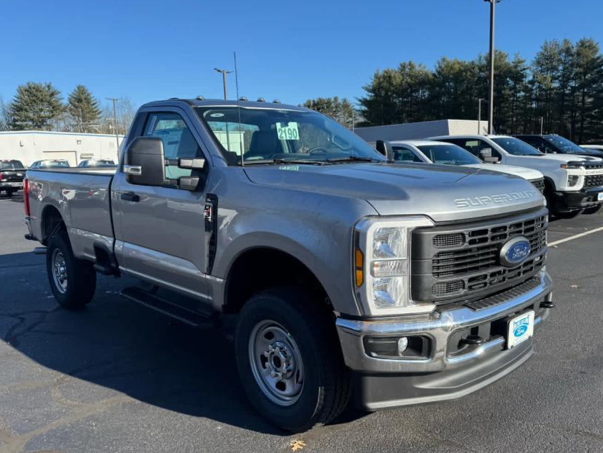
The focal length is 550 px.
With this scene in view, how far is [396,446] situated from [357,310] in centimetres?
100

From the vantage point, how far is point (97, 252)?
17.4 ft

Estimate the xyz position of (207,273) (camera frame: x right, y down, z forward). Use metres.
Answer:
(-0.66, 0.33, 3.80)

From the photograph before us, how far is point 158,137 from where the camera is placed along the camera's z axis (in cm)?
429

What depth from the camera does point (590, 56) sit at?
2517 inches

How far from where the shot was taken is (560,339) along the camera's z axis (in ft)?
16.1

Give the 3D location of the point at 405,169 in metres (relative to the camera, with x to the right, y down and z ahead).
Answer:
(0.69, -0.38, 3.66)

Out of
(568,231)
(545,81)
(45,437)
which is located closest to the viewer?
(45,437)

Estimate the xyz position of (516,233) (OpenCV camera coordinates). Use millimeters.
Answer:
(1286, 44, 3292)

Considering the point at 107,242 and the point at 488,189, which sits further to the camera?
the point at 107,242

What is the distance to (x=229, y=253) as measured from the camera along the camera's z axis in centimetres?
355

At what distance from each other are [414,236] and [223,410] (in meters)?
1.85

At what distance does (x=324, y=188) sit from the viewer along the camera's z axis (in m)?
3.12

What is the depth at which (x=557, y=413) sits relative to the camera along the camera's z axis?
11.6 ft

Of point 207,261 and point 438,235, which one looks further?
point 207,261

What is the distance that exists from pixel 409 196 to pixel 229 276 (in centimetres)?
139

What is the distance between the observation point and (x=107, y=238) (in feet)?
16.7

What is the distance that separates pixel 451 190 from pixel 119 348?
335 centimetres

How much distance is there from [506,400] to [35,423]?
315cm

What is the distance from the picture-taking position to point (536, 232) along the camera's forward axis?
138 inches

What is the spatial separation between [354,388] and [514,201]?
1464mm

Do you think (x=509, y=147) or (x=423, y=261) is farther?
(x=509, y=147)

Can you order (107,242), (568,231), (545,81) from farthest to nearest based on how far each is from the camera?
(545,81) > (568,231) > (107,242)
